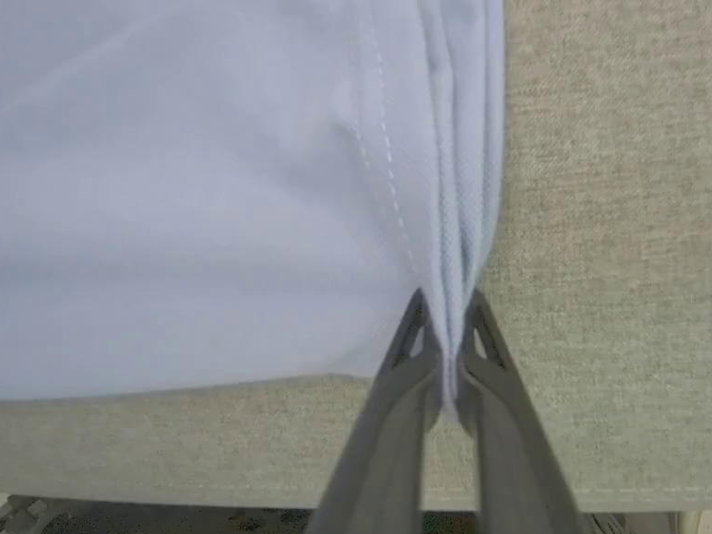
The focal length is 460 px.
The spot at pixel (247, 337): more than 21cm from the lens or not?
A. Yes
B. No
B
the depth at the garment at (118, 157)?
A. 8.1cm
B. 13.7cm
B
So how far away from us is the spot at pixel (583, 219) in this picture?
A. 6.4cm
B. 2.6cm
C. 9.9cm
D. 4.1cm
C
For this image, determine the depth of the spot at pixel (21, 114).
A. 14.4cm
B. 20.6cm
A
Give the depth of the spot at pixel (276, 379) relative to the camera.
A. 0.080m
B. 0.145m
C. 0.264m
B
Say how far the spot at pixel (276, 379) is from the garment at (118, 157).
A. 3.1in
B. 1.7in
A
